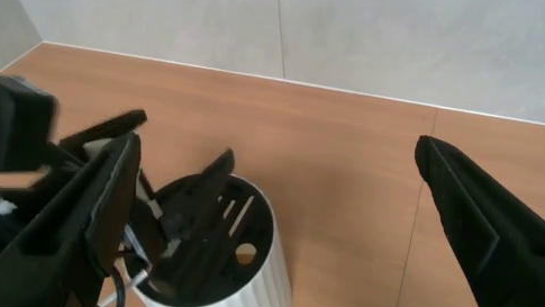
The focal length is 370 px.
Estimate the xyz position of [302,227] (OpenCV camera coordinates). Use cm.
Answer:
(4.6, 11.8, 58.6)

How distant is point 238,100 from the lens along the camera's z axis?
0.834 meters

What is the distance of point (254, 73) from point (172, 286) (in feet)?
2.025

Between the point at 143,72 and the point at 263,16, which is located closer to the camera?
the point at 263,16

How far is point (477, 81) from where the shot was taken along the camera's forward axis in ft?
2.201

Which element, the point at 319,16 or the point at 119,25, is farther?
the point at 119,25

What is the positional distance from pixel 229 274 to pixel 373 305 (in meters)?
0.258

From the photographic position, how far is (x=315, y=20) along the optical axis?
70.3cm

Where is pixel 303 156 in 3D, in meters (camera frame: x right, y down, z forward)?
(0.056, 0.007, 0.690)

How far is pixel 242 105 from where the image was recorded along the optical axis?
0.820 meters

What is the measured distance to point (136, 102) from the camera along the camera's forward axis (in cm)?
85.0

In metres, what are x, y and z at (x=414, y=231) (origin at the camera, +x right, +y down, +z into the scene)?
(0.211, 0.117, 0.564)

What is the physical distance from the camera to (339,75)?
76.8cm

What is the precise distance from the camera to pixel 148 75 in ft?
3.064

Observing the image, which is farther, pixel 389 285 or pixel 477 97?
pixel 477 97

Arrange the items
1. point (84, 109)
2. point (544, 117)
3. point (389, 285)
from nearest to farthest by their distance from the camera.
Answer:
point (389, 285)
point (544, 117)
point (84, 109)

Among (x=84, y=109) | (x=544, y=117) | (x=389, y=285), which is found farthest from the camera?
(x=84, y=109)

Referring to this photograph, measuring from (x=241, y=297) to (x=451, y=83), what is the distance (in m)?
0.573

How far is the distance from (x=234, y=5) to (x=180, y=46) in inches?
8.12

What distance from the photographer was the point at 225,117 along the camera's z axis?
799 millimetres

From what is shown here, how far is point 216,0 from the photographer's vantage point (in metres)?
0.748

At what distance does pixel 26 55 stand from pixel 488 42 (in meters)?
1.153

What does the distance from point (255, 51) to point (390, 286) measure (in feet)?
1.766
